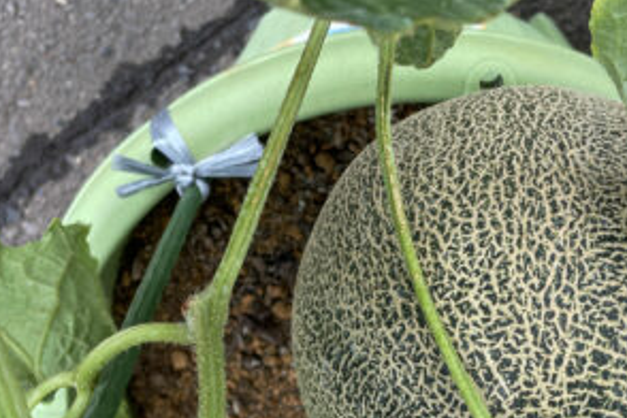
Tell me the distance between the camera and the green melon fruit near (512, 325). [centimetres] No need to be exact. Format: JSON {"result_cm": 55}
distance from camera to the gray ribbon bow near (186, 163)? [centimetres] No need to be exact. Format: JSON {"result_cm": 73}
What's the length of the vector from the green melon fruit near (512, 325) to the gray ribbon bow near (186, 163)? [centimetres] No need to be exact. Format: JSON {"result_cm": 22}
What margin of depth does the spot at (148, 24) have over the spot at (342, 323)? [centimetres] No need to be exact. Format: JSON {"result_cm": 38}
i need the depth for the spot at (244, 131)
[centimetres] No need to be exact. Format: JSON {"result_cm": 73}
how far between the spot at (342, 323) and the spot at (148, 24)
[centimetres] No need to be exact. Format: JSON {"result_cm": 42}
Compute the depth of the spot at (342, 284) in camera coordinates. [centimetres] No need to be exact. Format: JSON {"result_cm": 57}
